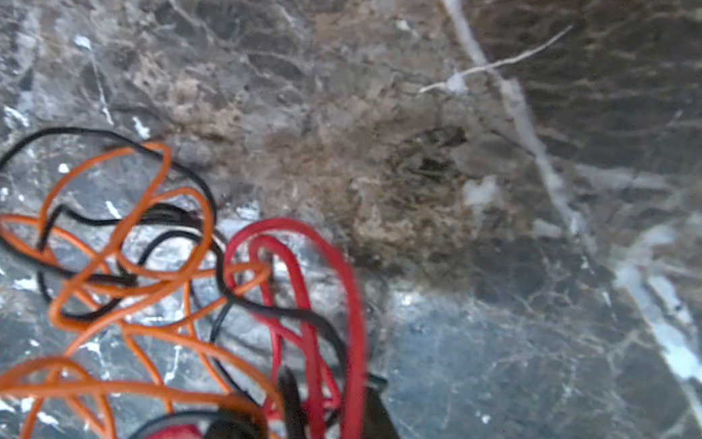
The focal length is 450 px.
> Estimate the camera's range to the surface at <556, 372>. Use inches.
5.3 in
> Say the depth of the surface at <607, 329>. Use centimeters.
12.9 cm
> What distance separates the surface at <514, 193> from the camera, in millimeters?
118 mm
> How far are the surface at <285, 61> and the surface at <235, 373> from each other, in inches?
3.6 in
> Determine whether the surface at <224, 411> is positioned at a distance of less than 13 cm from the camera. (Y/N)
Y
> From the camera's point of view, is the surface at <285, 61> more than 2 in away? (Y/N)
Y
